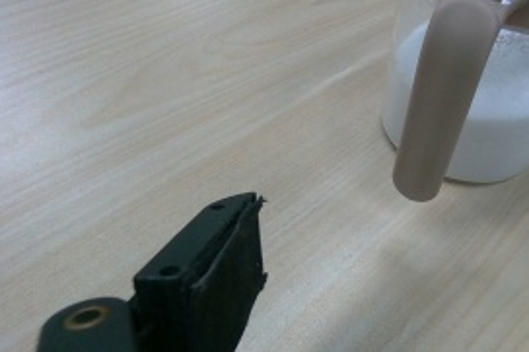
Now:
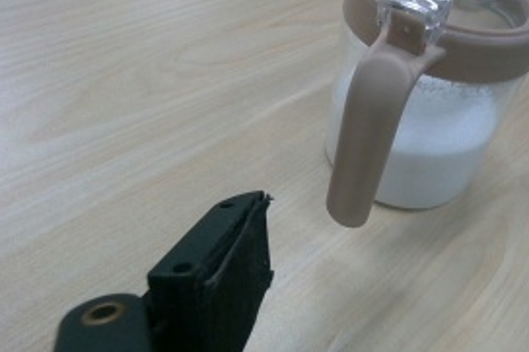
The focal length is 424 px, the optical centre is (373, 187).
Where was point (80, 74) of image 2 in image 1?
[129, 60]
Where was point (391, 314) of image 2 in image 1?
[467, 294]
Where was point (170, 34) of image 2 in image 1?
[214, 16]
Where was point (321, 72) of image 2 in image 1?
[370, 47]
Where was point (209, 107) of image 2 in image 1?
[258, 87]
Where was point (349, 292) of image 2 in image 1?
[419, 272]
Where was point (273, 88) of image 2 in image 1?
[321, 65]
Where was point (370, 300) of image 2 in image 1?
[443, 280]
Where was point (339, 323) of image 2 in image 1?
[411, 305]
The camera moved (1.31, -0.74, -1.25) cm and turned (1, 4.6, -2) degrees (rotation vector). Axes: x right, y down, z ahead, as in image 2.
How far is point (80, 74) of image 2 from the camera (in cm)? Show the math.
In image 1: (129, 60)
Lens distortion: small
Without the rotation = (129, 60) rotated by (-1, -4.6, 2) degrees = (88, 52)
Shift in y = 52 - 74 = -22 px
Pixels from centre = 52 - 187 = -135 px
Depth = (focal length * move down - pixels from centre * move ahead) / shift = (424 * (-0.74) - (-135) * (-1.25)) / (-22) = (-313.76 - 168.75) / (-22) = -482.51 / (-22) = 21.9 cm
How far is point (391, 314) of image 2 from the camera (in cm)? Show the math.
In image 1: (467, 294)
Lens distortion: small
Without the rotation = (467, 294) rotated by (-1, -4.6, 2) degrees = (428, 303)
Shift in x = 428 - 391 = 37 px
Pixels from centre = 428 - 373 = 55 px
Depth = (focal length * move right - pixels from centre * move ahead) / shift = (424 * 1.31 - 55 * (-1.25)) / 37 = (555.44 - (-68.75)) / 37 = 624.19 / 37 = 16.9 cm
